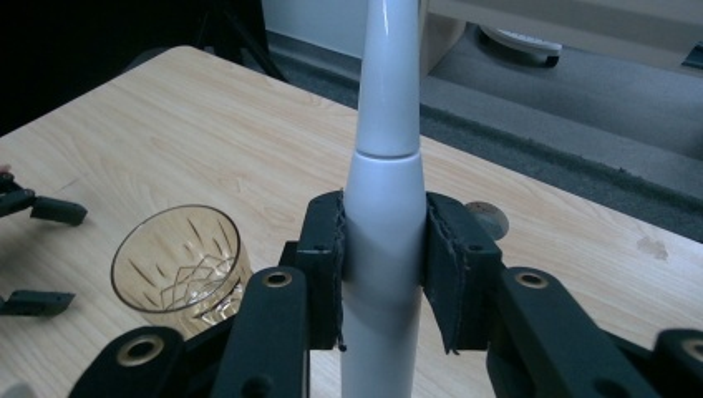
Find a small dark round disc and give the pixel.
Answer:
(486, 219)

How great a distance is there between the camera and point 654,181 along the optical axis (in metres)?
1.16

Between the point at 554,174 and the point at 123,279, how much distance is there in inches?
50.08

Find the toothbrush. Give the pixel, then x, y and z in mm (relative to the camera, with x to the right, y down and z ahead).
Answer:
(385,199), at (8, 0, 85)

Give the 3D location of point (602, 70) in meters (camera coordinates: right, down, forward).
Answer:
(1.111, -0.566, 1.578)

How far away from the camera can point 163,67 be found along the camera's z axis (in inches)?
21.53

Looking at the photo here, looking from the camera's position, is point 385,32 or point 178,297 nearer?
point 385,32

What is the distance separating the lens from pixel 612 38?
1.04 meters

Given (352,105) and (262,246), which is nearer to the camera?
(262,246)

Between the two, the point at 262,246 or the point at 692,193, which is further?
the point at 692,193

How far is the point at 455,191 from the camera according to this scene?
0.38 metres

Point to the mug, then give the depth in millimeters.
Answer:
[181,266], 261 millimeters

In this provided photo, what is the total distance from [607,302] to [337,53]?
4.924 feet

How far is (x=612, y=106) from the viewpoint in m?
1.41

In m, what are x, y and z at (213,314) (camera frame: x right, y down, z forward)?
(-0.085, 0.071, 0.221)

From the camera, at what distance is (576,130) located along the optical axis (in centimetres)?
132.6

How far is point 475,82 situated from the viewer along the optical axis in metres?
1.53

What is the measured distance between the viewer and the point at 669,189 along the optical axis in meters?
1.14

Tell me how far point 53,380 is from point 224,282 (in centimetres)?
17.6

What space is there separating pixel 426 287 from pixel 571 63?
1.91 meters
